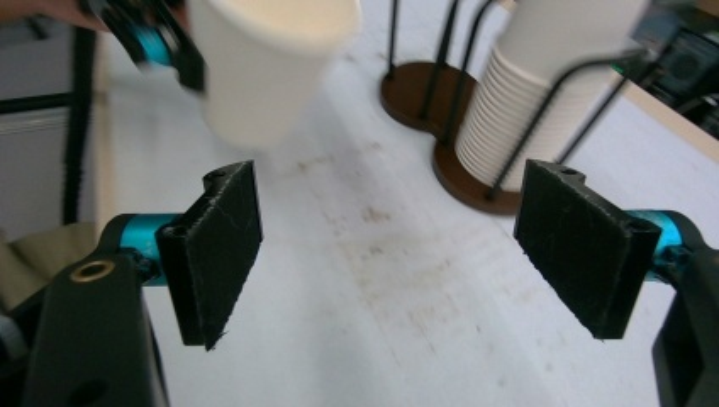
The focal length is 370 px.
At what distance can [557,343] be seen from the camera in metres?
0.227

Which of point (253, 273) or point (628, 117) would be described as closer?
point (253, 273)

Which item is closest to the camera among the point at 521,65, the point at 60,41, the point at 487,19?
the point at 521,65

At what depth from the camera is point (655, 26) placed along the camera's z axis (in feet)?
5.581

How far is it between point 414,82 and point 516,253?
0.200 metres

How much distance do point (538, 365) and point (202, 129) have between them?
0.313 m

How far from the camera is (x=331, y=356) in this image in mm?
214

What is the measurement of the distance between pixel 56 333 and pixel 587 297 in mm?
99

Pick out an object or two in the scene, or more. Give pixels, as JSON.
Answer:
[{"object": "held cup", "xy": [267, 68]}]

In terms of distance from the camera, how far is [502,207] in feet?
0.918

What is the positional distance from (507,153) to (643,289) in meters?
0.133

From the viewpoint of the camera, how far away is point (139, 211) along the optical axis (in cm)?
26.8

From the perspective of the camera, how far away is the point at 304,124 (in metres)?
0.338

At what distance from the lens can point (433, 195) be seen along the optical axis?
0.969 ft

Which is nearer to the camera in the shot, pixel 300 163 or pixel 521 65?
pixel 521 65

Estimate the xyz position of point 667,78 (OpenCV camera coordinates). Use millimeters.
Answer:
(1119, -452, 1329)

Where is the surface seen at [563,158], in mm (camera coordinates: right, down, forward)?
(161, -35, 288)

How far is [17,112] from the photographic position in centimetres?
113.7
